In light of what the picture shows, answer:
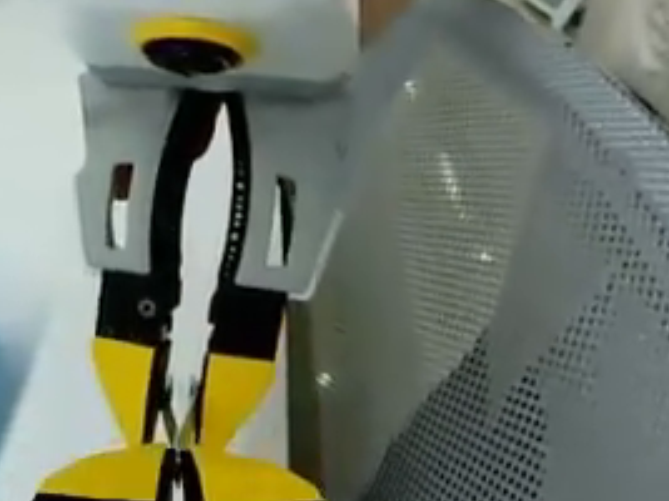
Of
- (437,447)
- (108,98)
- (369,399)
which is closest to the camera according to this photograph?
(108,98)

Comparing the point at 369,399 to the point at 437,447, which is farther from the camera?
the point at 369,399

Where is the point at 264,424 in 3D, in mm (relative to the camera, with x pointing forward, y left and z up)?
(227, 28, -78)

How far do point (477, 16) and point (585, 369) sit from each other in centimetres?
17.2

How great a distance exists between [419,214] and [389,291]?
4.2cm

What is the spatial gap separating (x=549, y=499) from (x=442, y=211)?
5.63 inches

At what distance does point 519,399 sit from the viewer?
0.210m

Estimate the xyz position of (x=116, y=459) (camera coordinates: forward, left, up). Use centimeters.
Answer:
(9.3, 4.0, -4.3)

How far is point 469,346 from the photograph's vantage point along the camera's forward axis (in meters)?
0.235

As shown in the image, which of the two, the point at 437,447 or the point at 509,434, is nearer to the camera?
the point at 509,434

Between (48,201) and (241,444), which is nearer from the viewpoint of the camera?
(241,444)

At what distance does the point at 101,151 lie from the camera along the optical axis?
0.148 meters

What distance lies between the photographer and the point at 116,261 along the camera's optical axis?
0.153 m

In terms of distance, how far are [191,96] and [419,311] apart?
157 millimetres

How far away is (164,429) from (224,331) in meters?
0.045

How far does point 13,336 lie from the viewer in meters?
0.228

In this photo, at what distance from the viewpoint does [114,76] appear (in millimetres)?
134

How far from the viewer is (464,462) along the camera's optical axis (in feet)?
0.721

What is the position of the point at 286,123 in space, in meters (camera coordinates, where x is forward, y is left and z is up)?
(0.154, 0.014, 0.037)

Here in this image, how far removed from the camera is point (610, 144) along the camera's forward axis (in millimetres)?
180

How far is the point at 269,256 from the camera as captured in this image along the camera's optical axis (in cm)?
15.8

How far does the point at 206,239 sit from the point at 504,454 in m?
0.202

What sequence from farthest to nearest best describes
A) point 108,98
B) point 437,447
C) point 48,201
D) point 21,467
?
point 48,201 → point 437,447 → point 21,467 → point 108,98
